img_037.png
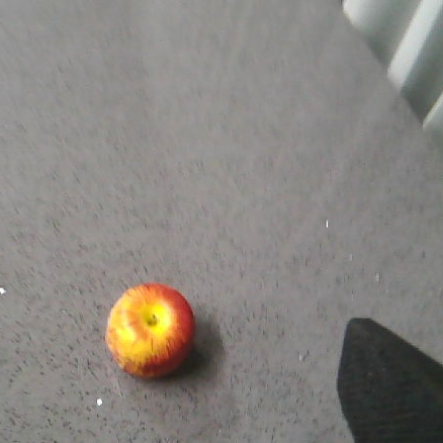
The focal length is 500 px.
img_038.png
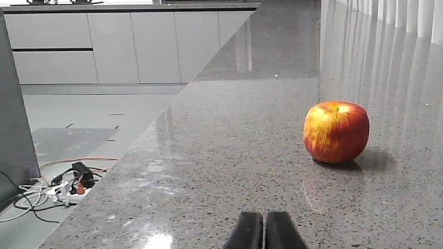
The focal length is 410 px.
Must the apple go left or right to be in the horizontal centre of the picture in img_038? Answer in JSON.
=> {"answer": "left"}
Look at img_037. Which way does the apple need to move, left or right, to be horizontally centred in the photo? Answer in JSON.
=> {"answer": "right"}
